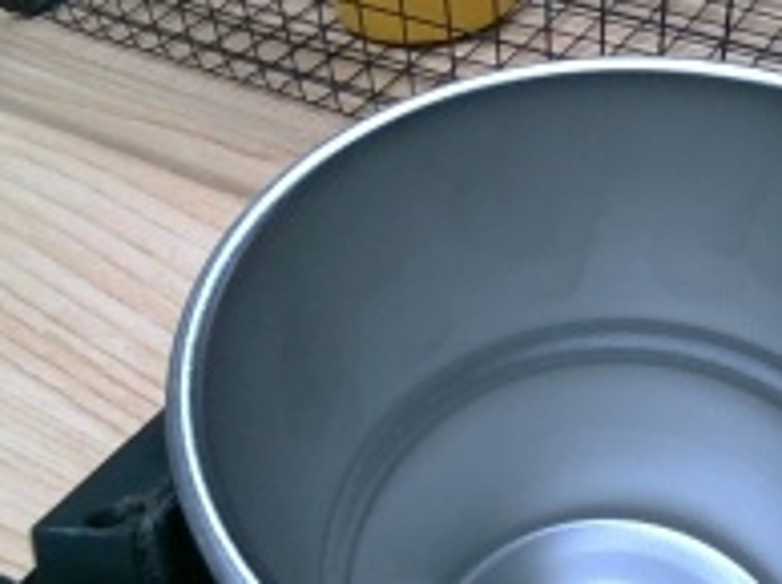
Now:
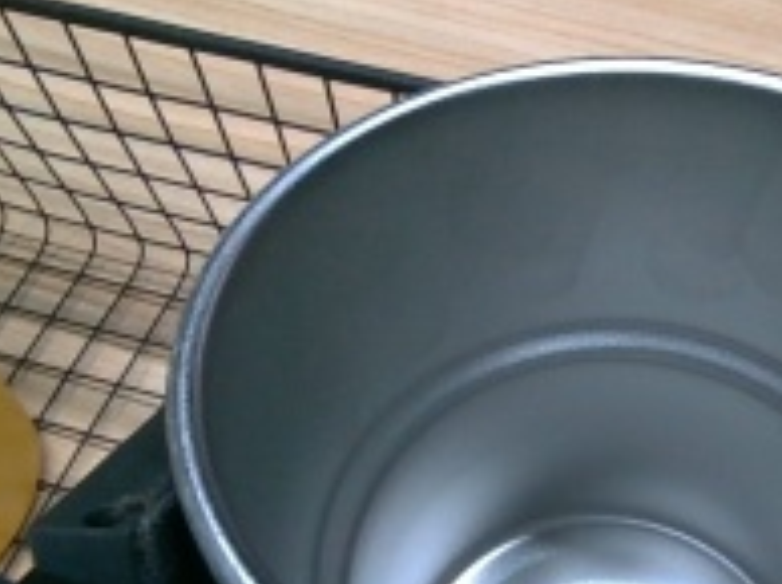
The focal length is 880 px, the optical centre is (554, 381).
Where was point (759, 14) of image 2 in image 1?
out of view
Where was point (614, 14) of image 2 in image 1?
out of view
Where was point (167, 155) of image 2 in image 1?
out of view
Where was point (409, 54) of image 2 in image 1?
out of view
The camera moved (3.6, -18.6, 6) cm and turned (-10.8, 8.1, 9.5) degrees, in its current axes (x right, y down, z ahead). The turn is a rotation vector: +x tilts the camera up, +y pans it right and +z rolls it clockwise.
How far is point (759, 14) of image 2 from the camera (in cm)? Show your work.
In image 1: out of view, so can't triangulate
Depth by eye ≈ 26.5 cm
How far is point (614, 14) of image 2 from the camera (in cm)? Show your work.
In image 1: out of view, so can't triangulate
Depth by eye ≈ 26.5 cm
